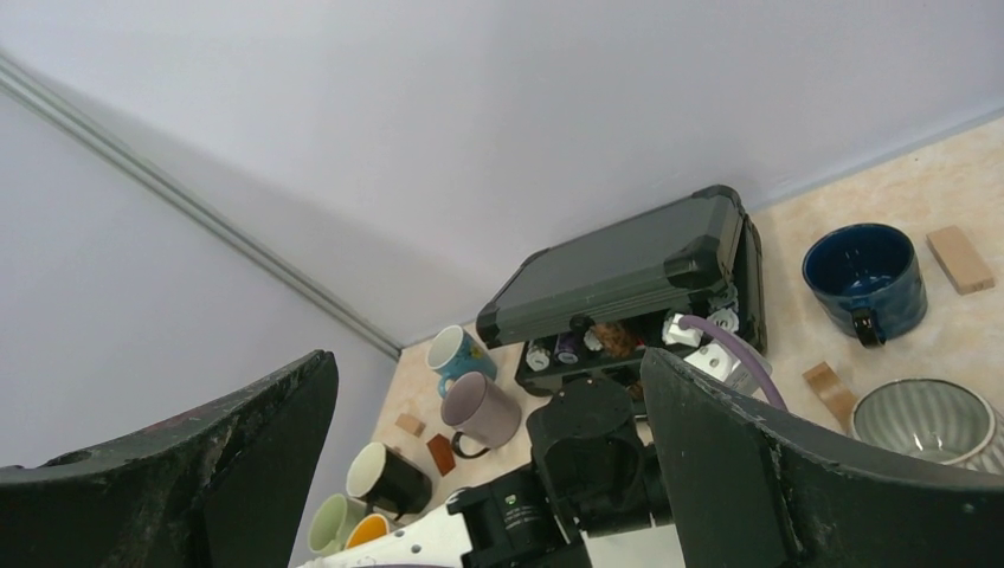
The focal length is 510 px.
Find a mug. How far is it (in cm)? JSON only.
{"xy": [858, 265], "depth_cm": 51.5}
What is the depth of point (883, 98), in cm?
59.1
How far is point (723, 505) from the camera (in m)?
0.10
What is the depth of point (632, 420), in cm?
32.4
